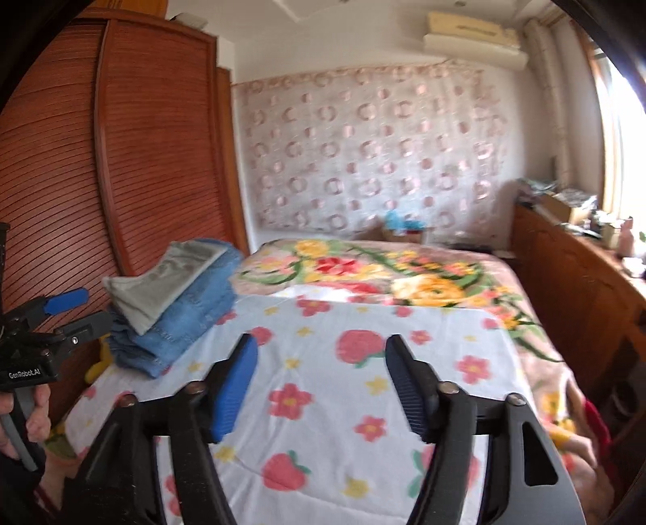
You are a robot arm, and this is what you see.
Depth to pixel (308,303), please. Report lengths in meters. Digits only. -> 0.48
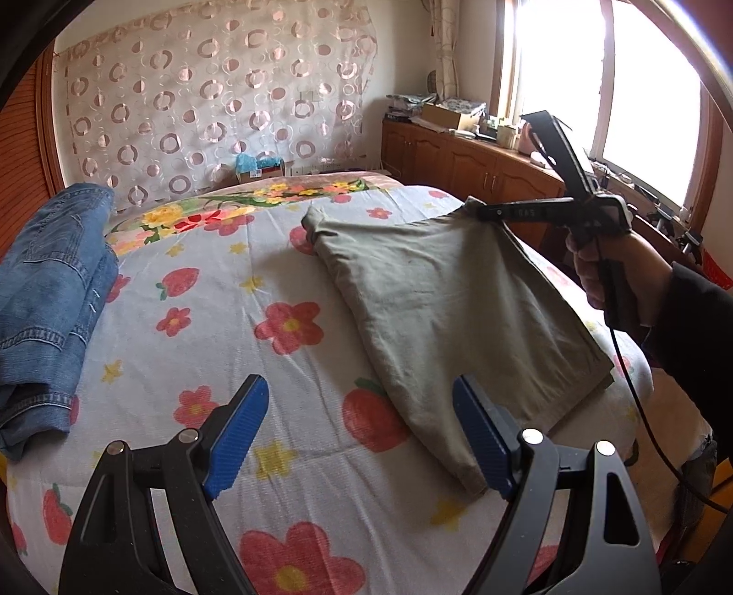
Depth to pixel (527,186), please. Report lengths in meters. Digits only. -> 1.06
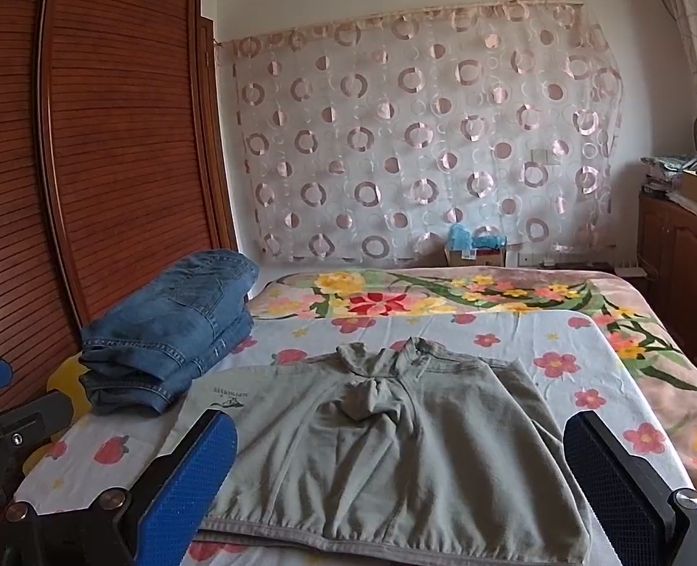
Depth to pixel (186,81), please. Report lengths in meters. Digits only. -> 1.28
